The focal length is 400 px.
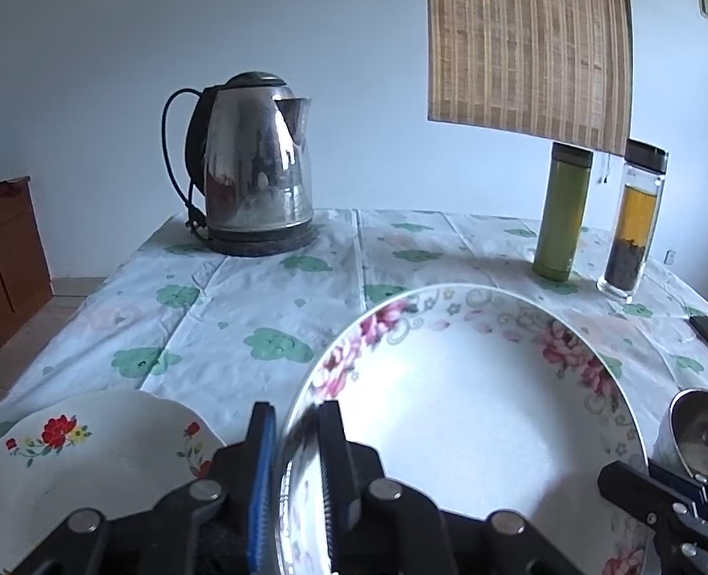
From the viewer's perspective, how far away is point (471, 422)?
160 millimetres

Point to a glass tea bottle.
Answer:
(635,222)

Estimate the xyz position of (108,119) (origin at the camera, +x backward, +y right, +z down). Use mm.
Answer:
(-1548, -1162, -852)

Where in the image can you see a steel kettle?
(255, 167)

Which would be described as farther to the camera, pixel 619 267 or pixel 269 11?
pixel 269 11

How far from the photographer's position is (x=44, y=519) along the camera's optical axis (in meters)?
0.15

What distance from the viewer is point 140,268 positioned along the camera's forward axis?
47.3 cm

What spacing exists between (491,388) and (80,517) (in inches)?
6.46

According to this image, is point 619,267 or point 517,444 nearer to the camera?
point 517,444

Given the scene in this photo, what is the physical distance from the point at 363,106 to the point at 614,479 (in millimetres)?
1726

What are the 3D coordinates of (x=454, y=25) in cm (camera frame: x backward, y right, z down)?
(-149.9, 50.0, -120.0)

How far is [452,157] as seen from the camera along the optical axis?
1745mm

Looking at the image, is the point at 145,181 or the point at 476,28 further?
the point at 145,181

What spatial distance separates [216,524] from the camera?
6.4 cm

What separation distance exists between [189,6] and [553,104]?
5.750 feet

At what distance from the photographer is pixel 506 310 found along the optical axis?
6.72 inches

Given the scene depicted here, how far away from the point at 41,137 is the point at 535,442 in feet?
7.81

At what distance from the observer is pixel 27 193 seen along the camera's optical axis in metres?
1.62

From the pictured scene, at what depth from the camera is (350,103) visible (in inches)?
63.50

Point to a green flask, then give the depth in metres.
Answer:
(563, 212), 0.476 metres
